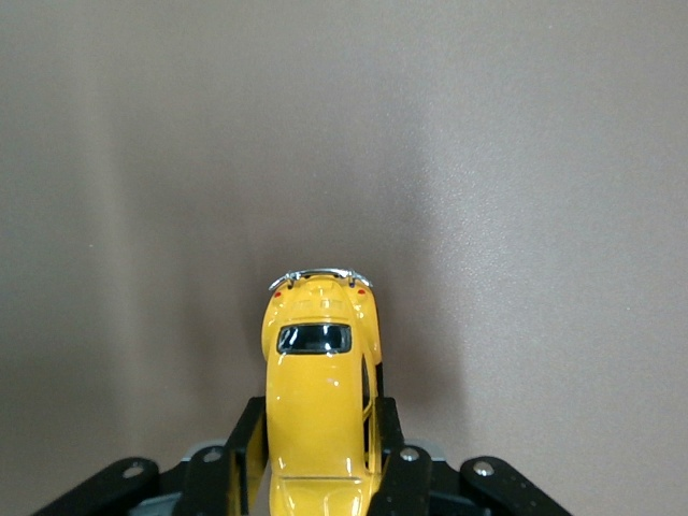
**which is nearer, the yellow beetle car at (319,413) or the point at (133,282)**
the yellow beetle car at (319,413)

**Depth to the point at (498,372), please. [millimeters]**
167 mm

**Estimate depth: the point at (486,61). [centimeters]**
16.1 cm

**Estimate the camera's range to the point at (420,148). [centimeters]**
16.5 cm

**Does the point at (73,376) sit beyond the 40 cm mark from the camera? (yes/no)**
no

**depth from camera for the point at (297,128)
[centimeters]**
16.9 cm

